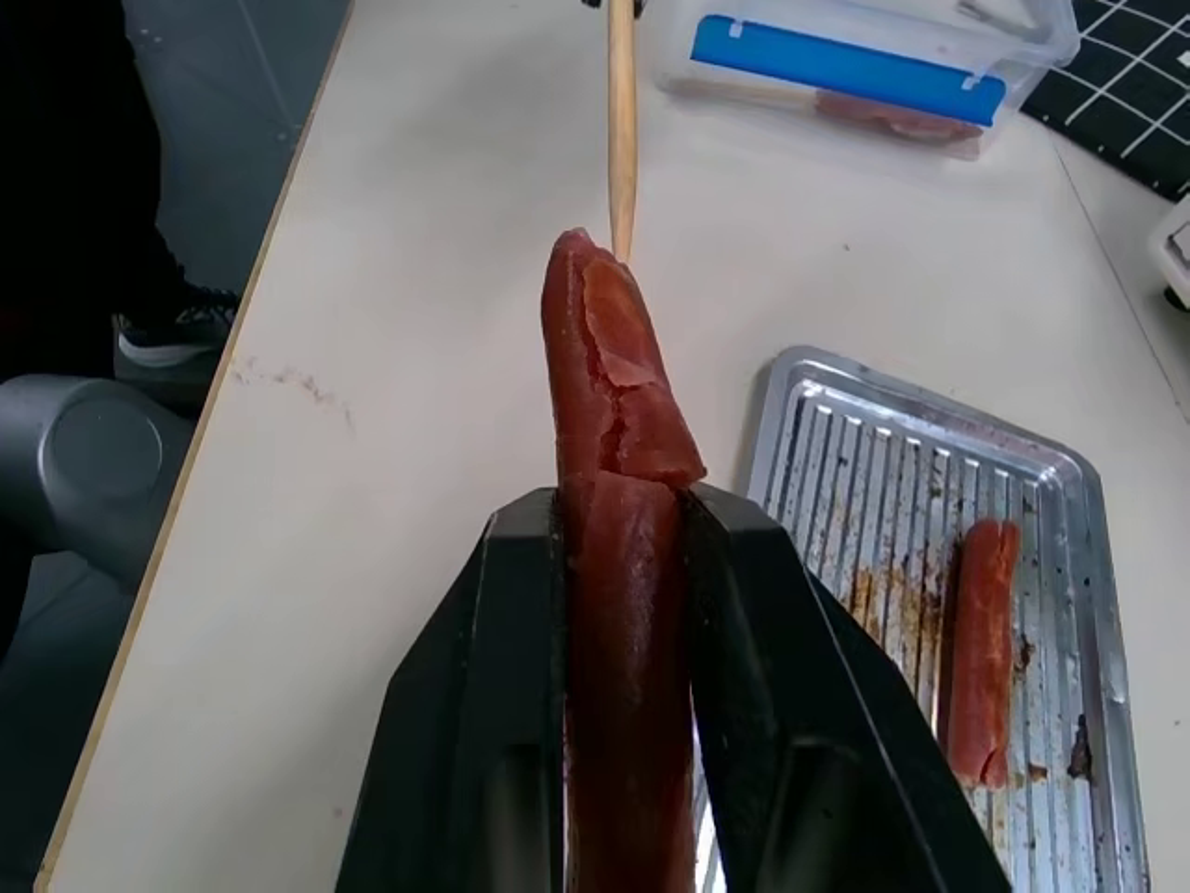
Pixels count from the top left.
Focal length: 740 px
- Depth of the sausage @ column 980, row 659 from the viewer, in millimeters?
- 239 millimeters or so.
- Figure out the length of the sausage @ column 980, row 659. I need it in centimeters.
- It comes to about 9.2 centimeters.
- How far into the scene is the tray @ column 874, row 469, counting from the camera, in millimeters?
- About 284 millimeters from the camera.
